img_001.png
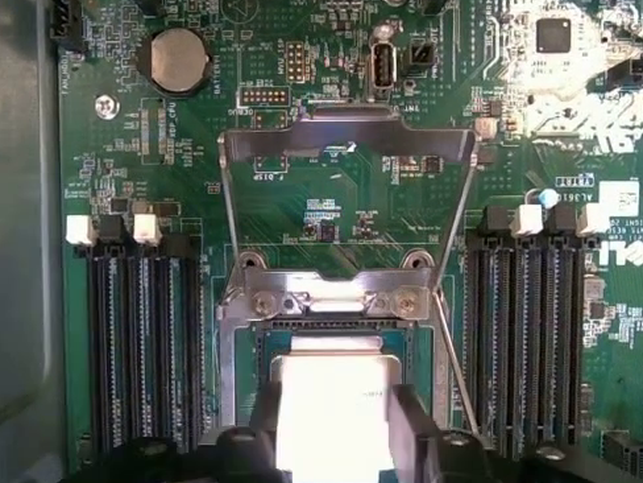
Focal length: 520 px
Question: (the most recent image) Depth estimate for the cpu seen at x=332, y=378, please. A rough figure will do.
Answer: Around 16 centimetres

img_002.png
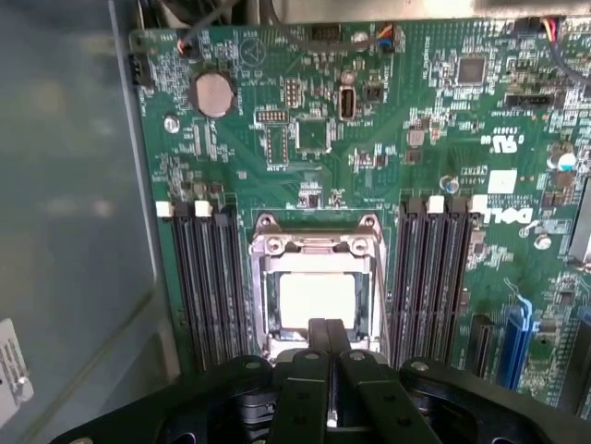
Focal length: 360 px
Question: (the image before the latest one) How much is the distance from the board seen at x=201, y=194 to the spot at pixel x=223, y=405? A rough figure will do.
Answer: Around 7 centimetres

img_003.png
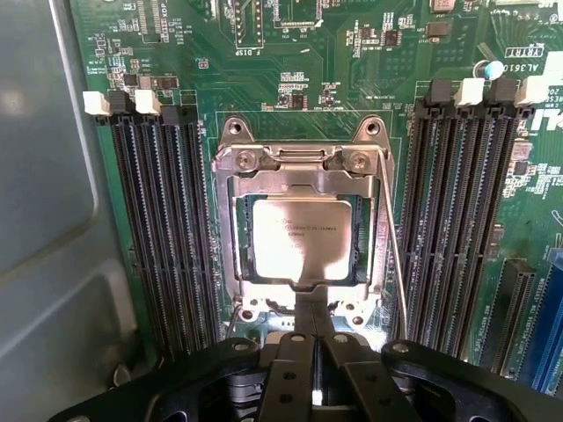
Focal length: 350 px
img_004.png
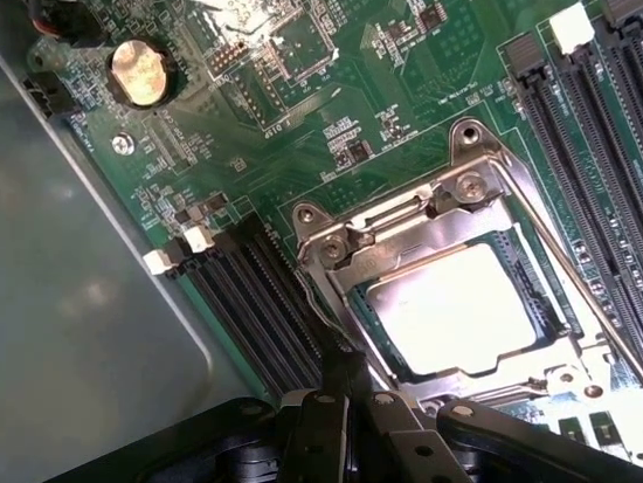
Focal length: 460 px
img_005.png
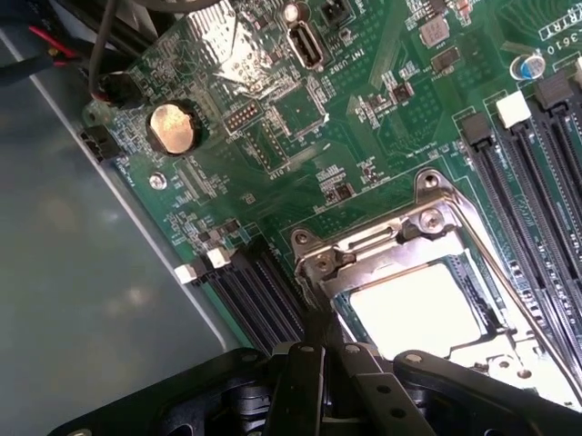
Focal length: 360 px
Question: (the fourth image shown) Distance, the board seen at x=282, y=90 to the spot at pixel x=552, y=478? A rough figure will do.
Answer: Around 12 centimetres

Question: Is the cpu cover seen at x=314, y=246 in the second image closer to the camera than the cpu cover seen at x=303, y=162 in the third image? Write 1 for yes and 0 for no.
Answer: 0

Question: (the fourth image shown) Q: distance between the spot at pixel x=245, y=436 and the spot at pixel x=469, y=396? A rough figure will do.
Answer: Around 9 centimetres

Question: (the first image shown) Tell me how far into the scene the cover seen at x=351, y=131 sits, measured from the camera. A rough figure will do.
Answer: Around 12 centimetres

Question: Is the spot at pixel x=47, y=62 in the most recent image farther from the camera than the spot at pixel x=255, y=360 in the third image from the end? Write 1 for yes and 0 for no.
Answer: 1

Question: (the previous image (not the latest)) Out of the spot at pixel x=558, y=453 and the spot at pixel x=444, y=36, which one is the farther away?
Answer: The spot at pixel x=444, y=36

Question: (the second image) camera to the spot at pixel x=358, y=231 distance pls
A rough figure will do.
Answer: Around 20 centimetres

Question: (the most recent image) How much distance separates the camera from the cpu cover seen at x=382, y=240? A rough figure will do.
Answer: Around 14 centimetres

